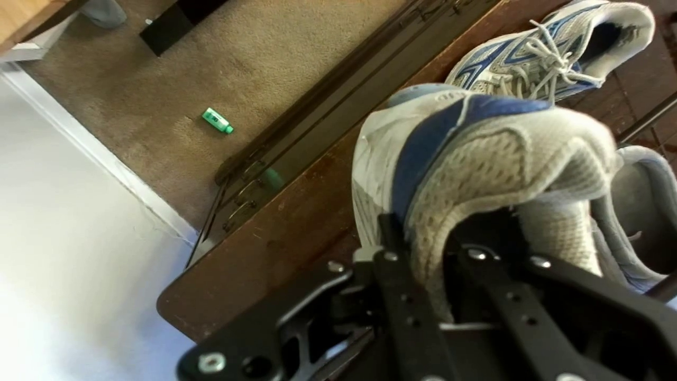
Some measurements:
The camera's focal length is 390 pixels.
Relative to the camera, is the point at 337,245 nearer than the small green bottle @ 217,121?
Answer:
yes
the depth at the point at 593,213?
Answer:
43.1 cm
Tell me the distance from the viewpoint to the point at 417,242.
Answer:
13.4 cm
